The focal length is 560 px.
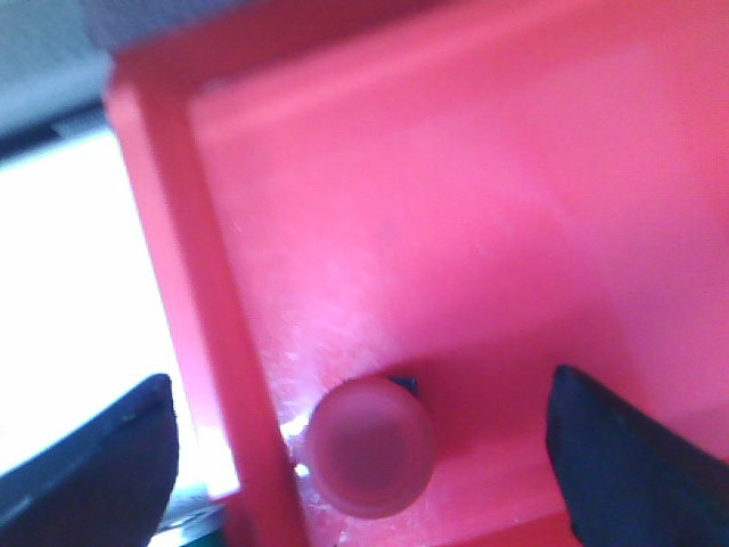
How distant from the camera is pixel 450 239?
0.798 ft

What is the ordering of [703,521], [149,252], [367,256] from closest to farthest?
1. [703,521]
2. [149,252]
3. [367,256]

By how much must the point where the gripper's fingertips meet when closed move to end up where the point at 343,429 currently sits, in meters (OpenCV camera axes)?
(-0.008, 0.016, 0.043)

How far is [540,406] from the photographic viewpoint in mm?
227

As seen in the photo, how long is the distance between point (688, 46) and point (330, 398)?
0.215 metres

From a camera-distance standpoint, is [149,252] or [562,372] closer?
[562,372]

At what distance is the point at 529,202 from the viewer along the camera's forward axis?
0.241m

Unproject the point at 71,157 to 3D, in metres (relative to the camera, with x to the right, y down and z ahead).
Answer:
(-0.136, -0.048, 0.266)

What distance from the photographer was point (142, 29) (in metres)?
0.199

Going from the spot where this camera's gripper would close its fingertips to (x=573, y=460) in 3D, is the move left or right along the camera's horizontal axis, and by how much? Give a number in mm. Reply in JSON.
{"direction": "right", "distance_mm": 36}

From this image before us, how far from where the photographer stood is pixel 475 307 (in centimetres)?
23.7

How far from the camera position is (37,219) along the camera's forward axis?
262 mm

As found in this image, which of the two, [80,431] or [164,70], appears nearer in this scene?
[80,431]

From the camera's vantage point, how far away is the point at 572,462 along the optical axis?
4.11 inches

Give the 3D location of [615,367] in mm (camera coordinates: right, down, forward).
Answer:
(102, 43, 227)

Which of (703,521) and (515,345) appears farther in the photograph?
(515,345)

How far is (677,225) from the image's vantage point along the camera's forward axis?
233 millimetres

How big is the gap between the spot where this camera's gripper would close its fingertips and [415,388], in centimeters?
11.6

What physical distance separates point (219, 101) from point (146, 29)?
0.063m

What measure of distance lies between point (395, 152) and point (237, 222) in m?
0.078

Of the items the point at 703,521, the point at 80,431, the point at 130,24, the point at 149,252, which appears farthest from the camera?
the point at 149,252

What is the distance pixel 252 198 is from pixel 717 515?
21.7cm

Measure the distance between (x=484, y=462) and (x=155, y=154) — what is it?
18.3 cm

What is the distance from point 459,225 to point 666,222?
0.084m

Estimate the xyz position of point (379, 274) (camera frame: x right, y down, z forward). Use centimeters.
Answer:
(0.8, 0.6, 24.4)

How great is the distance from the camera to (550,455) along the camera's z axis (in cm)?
11.5

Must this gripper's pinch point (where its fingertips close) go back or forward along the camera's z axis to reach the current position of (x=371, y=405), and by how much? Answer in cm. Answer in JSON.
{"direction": "forward", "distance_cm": 4.3}
